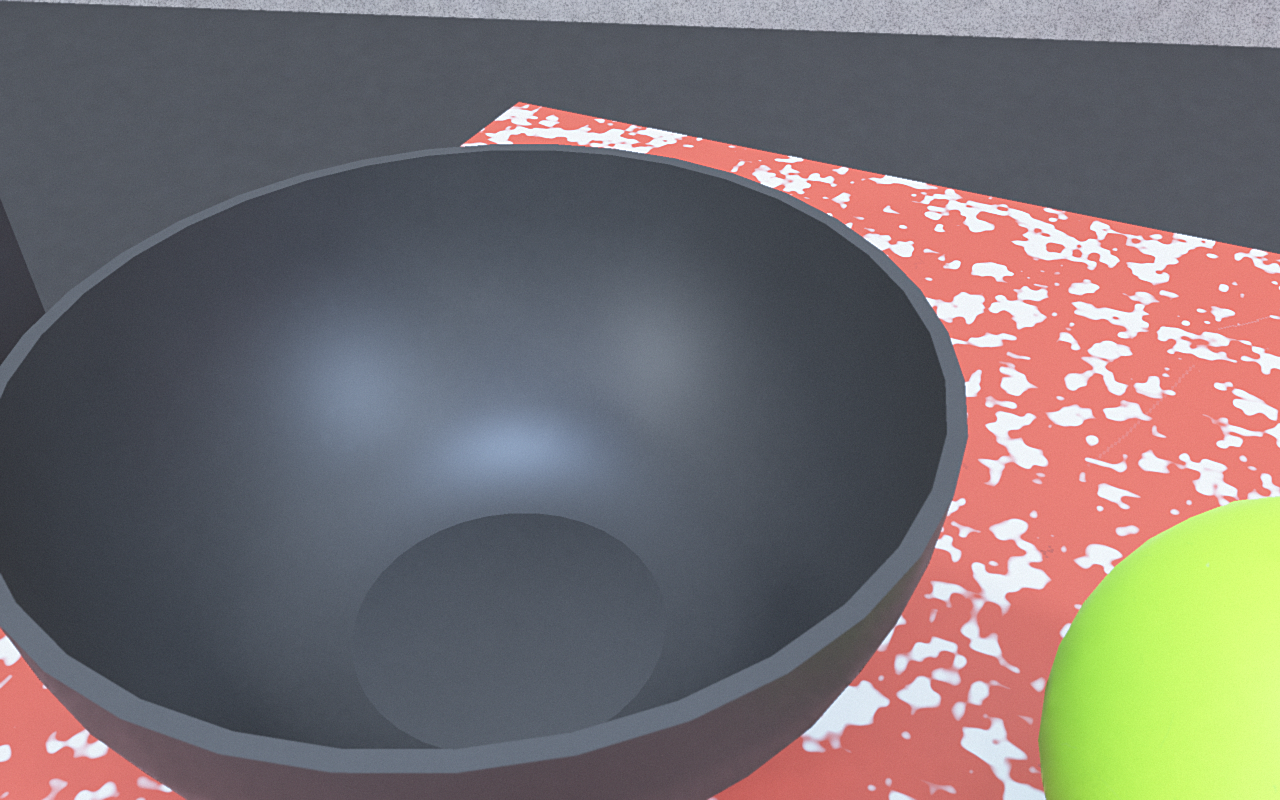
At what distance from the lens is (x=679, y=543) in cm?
23.5

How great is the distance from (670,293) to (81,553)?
123mm

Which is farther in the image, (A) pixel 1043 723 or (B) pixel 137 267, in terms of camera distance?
(B) pixel 137 267

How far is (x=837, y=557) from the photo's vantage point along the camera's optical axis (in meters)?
0.20

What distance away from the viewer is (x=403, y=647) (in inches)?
8.57

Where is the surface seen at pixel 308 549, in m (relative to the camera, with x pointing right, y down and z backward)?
(-0.066, 0.030, -0.231)

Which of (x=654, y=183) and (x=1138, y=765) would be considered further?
(x=654, y=183)

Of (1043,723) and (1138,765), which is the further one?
(1043,723)

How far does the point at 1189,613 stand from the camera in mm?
146

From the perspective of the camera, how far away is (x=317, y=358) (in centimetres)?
24.2

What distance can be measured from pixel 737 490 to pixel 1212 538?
0.321 feet

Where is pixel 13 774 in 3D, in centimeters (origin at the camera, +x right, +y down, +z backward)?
(-10.9, 6.5, -20.2)

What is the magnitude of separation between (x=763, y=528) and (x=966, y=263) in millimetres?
140

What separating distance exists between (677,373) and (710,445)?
0.058ft

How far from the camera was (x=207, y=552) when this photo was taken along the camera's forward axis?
215 mm

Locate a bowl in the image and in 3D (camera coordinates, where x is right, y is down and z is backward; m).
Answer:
(474,480), at (-0.036, 0.017, -0.250)

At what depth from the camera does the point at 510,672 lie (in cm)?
21.3

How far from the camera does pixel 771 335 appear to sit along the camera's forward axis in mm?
233
